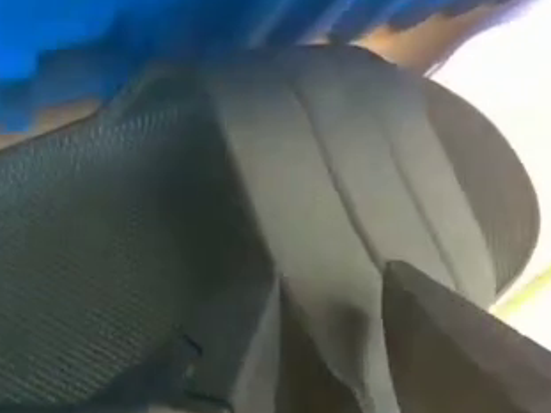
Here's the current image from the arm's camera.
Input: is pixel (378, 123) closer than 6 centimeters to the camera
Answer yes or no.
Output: No
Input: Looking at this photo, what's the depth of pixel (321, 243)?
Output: 11.3 centimeters
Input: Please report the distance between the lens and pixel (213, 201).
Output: 11.2 centimeters
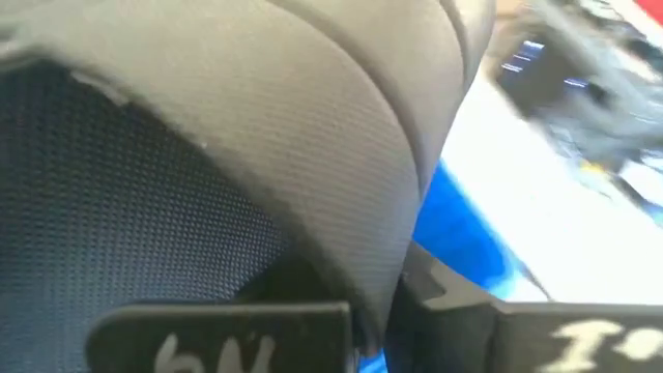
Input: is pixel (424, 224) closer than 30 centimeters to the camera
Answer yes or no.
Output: No
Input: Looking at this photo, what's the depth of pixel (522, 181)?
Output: 221.0 centimeters
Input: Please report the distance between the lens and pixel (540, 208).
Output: 212.9 centimeters
